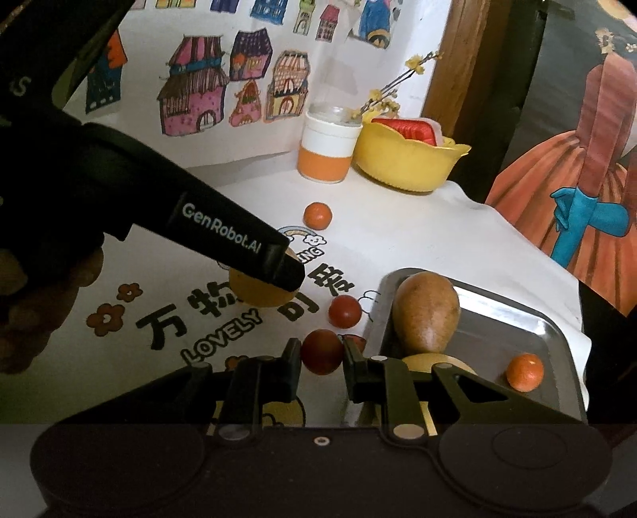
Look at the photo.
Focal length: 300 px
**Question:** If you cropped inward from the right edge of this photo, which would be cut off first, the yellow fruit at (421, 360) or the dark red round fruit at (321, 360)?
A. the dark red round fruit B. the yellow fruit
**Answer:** B

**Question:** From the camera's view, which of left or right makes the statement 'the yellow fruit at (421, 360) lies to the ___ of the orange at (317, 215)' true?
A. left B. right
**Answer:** B

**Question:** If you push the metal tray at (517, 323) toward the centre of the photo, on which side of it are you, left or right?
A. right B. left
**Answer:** A

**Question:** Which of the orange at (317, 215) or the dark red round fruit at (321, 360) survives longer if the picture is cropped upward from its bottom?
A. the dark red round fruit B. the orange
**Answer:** B

